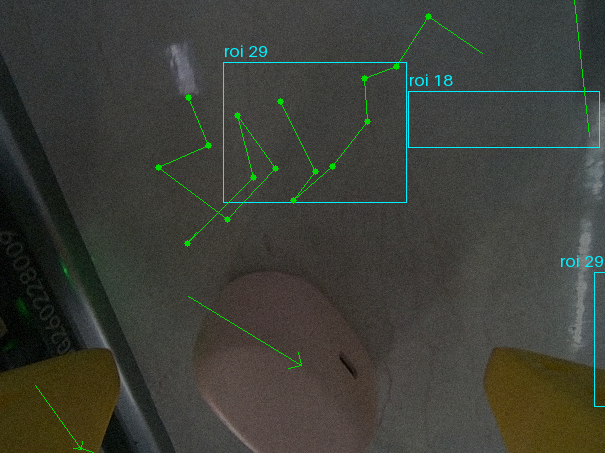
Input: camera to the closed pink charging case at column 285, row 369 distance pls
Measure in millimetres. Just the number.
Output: 88
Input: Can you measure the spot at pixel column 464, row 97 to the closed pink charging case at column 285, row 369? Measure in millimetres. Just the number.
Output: 77
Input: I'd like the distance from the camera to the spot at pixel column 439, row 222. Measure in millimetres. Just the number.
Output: 99
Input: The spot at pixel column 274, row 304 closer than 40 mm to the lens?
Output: no
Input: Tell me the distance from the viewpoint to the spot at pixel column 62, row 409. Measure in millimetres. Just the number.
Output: 72
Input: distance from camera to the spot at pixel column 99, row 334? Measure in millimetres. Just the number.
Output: 122
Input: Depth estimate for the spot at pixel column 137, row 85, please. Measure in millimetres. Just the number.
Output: 91
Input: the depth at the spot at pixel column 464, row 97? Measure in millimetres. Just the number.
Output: 87
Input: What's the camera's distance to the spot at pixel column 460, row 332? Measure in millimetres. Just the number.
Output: 112
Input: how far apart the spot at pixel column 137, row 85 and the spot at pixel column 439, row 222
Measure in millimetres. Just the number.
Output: 85
